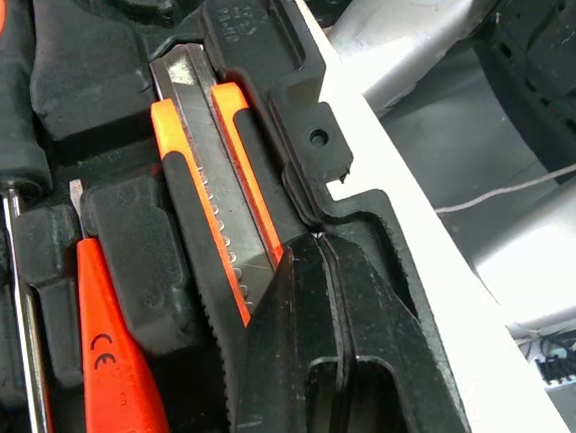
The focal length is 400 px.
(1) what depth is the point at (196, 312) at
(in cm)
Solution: 9.6 cm
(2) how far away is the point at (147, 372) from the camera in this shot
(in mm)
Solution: 94 mm
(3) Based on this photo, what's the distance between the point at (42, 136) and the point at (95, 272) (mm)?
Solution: 48 mm
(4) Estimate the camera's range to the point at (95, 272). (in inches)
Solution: 3.9 in
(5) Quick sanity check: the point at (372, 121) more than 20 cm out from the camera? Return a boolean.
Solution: false
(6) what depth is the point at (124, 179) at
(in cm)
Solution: 10.5 cm
